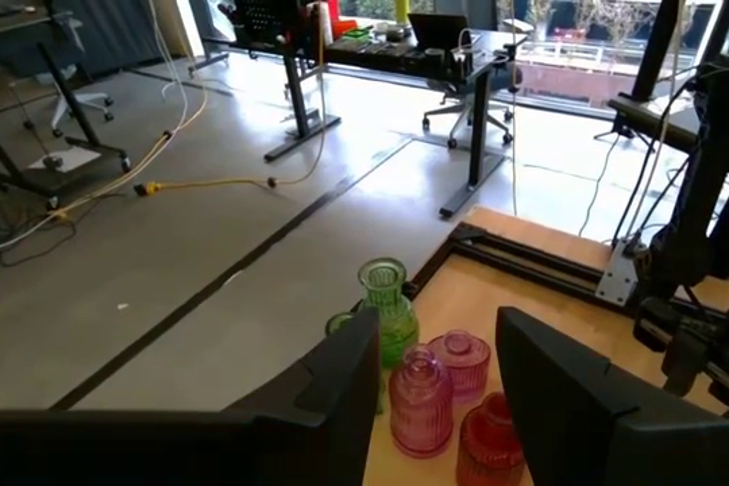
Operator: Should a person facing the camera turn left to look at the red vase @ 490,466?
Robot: yes
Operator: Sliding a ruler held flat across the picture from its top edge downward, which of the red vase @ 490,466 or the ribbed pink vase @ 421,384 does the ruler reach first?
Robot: the ribbed pink vase
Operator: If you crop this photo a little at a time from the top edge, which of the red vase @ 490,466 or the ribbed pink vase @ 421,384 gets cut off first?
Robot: the ribbed pink vase
